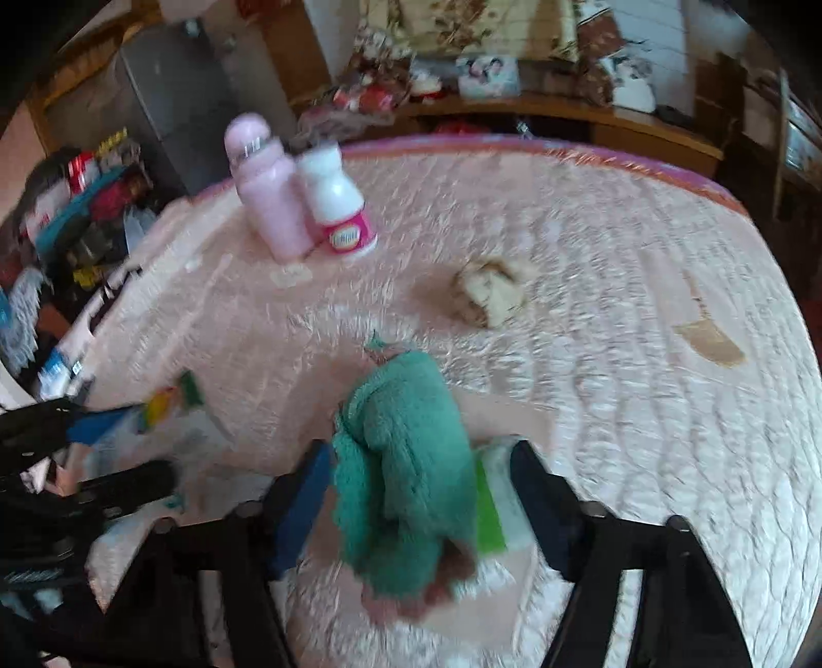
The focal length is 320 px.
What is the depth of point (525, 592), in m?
0.115
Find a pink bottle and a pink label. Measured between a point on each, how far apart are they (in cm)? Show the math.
Pink bottle: at (269, 191), depth ≈ 24.8 cm
Pink label: at (349, 235), depth ≈ 26.2 cm
Gap across the image ≈ 9.5 cm
Depth gap = 26.2 - 24.8 = 1.4 cm
Total distance = √(gap across the image² + depth gap²) = √(9.5² + 1.4²) = 9.6 cm
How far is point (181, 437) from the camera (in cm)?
10.9
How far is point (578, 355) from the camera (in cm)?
18.1
